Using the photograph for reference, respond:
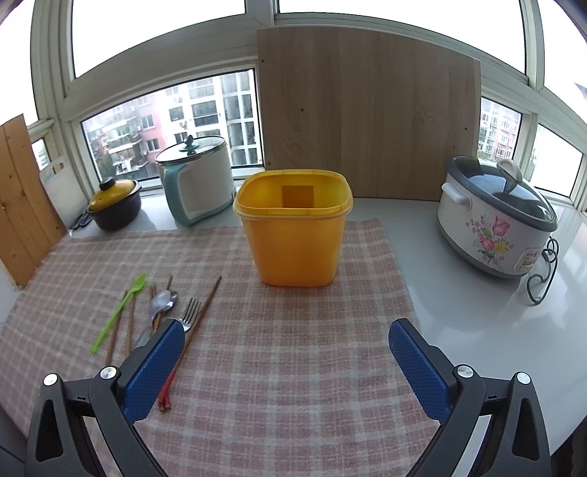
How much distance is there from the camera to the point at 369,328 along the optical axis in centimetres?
29.4

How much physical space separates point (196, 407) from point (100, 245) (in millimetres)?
476

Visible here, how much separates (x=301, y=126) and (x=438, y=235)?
1.217 feet

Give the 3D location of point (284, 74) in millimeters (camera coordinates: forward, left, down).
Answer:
(432, 17, -349)

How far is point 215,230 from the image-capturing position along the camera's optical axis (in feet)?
1.562

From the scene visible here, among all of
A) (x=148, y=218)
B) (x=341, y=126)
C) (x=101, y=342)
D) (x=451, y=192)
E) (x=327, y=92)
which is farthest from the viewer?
(x=148, y=218)

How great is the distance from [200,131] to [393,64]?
1.729 ft

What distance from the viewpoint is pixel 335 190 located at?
34.3 cm

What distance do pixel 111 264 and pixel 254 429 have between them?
429 mm

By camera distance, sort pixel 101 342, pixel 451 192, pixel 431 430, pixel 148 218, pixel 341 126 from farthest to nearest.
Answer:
pixel 148 218 → pixel 341 126 → pixel 451 192 → pixel 101 342 → pixel 431 430

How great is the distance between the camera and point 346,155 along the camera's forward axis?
51.5 cm

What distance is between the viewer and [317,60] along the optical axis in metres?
0.410

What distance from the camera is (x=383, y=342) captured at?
0.901 ft

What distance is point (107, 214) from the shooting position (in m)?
0.467

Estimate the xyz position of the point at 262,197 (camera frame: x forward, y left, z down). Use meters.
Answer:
(0.356, 0.046, -0.062)

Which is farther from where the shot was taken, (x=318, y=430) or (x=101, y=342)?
(x=101, y=342)

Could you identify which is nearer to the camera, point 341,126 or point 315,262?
point 315,262

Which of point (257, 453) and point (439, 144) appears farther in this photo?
point (439, 144)

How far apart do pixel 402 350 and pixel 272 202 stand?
1.010 feet

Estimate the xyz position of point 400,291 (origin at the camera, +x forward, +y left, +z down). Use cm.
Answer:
(33.6, -16.2, 7.9)

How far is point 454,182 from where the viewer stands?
0.347 m

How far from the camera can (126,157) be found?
634 millimetres
